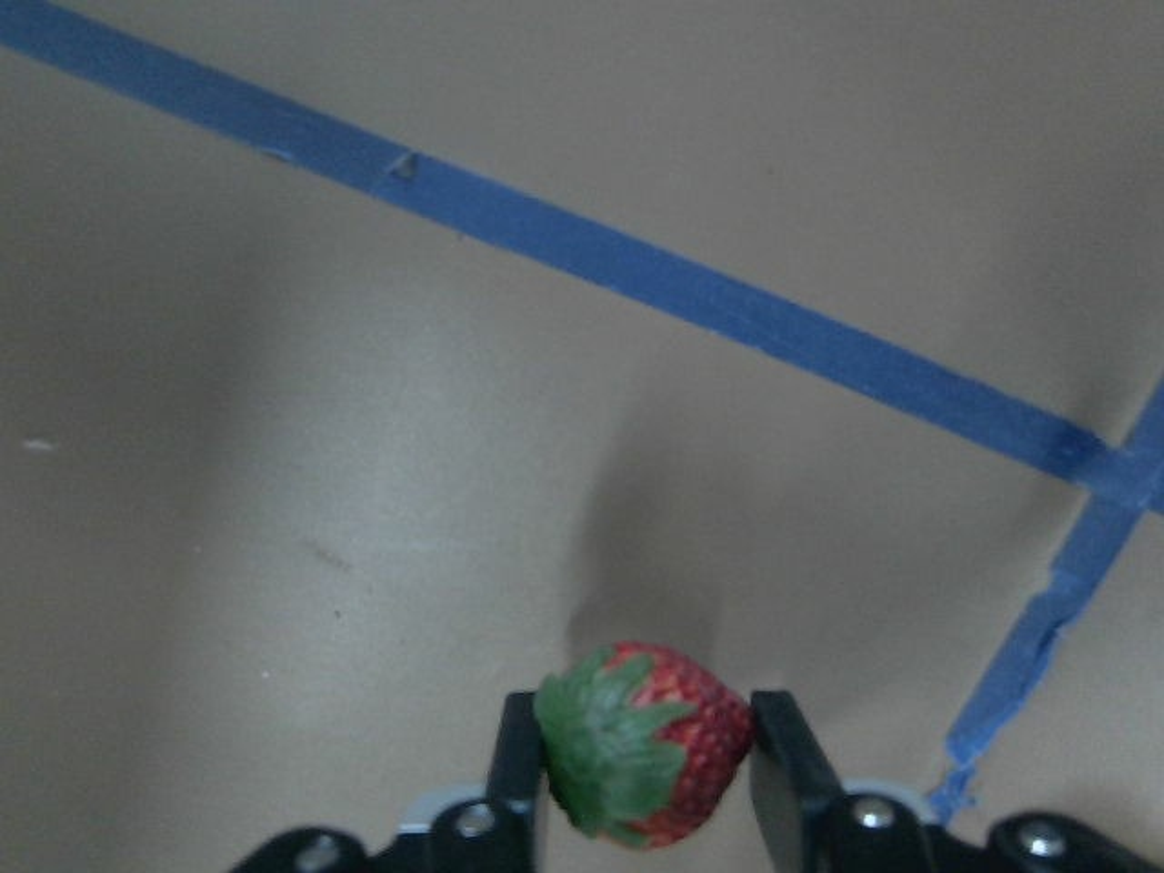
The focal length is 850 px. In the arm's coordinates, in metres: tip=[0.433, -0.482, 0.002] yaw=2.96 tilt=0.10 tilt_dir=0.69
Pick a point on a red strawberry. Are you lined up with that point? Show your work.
Red strawberry: at (648, 737)
Where the gripper would land: (648, 743)
Gap right in the picture ≈ 0.000 m
Gap up in the picture ≈ 0.017 m
Picture right, in the arm's axes = (cos(yaw), sin(yaw)) = (cos(2.96), sin(2.96)) = (-0.984, 0.181)
Picture up, in the arm's axes = (-sin(yaw), cos(yaw)) = (-0.181, -0.984)
Move = gap right × picture right + gap up × picture up = 0.000 × (-0.984, 0.181) + 0.017 × (-0.181, -0.984) = (-0.003, -0.017) m
Target = tip + move = (0.433, -0.482) + (-0.003, -0.017) = (0.430, -0.499) m
Length of the move = √((-0.003)² + (-0.017)²) = 0.017 m
Lined up (within 0.02 m)? 0.017 < 0.02, so yes
